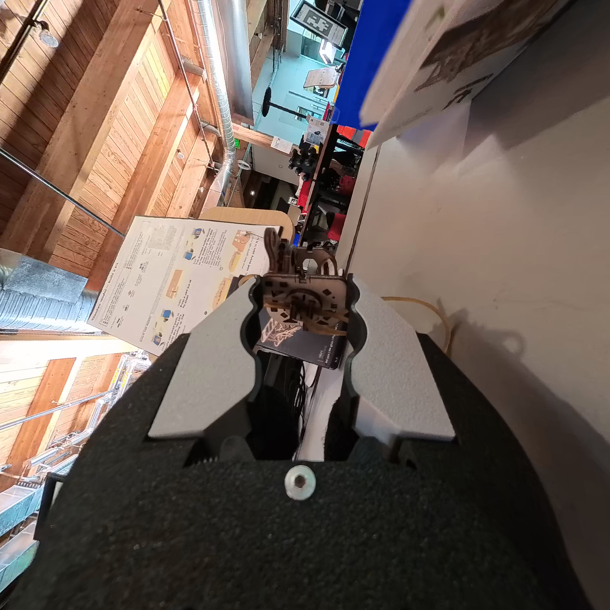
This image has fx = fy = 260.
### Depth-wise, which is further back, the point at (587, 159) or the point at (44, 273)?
The point at (44, 273) is more distant.

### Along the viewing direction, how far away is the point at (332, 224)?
4.487 meters, roughly.

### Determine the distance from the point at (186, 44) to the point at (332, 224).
approx 3.572 meters

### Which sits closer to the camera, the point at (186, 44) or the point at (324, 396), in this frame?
That's the point at (324, 396).

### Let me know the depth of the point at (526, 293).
Around 0.104 meters.

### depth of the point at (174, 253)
The point at (174, 253) sits about 0.538 meters away.

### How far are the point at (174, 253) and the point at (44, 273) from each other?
That's roughly 2.340 meters.

